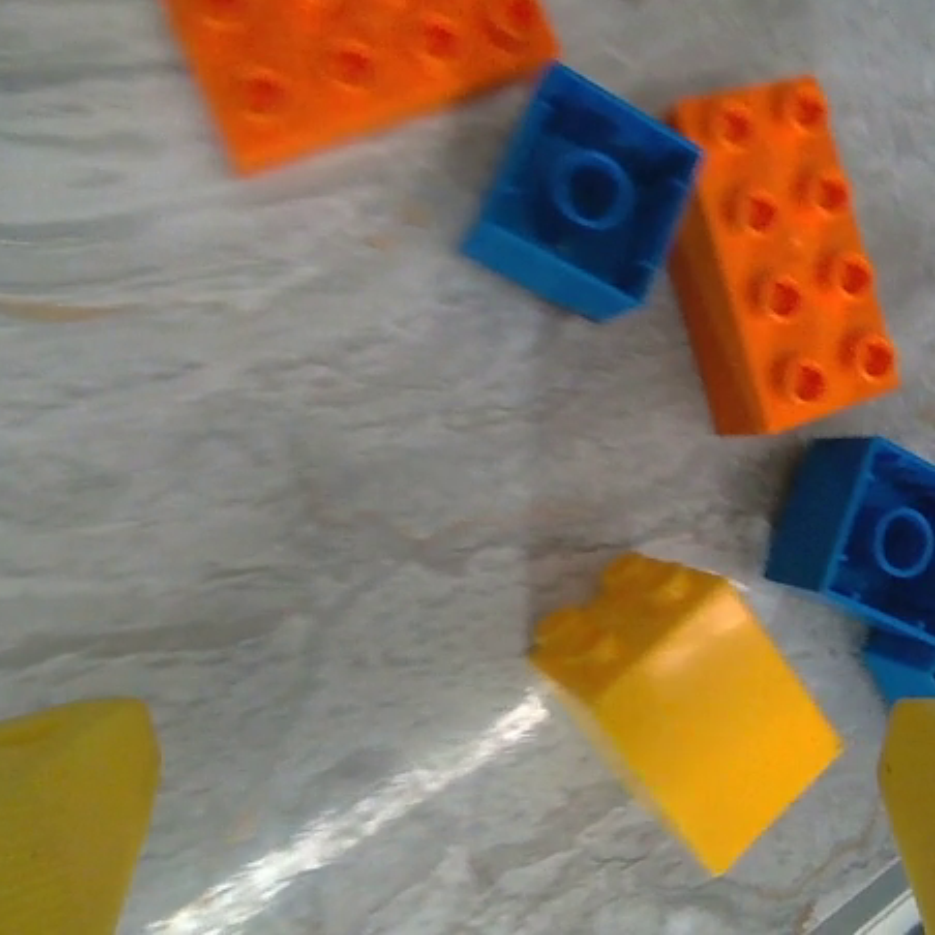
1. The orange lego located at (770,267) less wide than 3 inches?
yes
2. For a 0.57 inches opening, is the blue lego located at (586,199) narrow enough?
no
